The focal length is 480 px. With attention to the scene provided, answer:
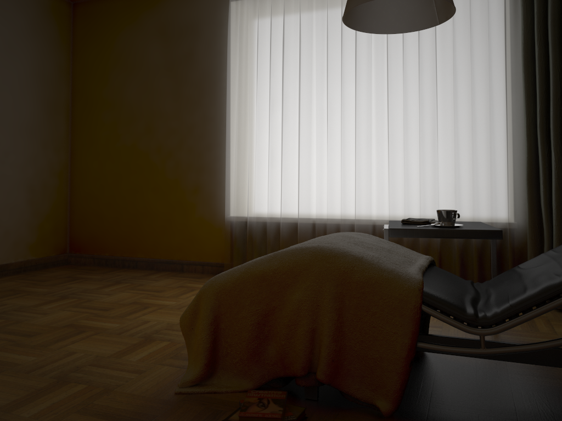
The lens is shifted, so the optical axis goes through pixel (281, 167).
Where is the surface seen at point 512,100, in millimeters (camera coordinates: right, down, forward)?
(1490, -430, 3114)

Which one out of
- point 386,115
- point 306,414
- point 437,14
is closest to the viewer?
point 306,414

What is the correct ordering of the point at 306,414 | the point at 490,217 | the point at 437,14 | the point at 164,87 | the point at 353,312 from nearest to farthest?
the point at 306,414, the point at 353,312, the point at 437,14, the point at 490,217, the point at 164,87

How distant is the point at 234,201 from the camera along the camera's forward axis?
378cm

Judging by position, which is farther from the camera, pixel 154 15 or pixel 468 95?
pixel 154 15

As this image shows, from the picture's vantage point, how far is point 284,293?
167cm

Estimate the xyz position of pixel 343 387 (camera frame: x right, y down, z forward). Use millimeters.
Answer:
(200, 709, 1559)

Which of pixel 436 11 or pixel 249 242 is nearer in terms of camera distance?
pixel 436 11

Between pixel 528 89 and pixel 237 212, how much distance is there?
7.19ft

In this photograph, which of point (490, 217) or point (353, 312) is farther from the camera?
point (490, 217)

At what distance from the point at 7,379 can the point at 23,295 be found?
1544 mm

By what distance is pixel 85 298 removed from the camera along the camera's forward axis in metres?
3.11

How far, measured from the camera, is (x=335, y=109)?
3.56 m

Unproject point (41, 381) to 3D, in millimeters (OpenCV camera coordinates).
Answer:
(-880, 790, 1785)

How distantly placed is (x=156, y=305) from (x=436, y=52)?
8.04ft

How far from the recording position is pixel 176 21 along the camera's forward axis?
4.17 metres

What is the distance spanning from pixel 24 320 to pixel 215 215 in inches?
65.4

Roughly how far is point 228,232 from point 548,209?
2.23 meters

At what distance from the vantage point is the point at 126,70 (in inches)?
171

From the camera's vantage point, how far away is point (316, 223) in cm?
356

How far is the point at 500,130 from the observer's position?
3161 mm

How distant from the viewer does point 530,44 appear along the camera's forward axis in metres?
2.99

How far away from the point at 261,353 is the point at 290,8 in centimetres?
276
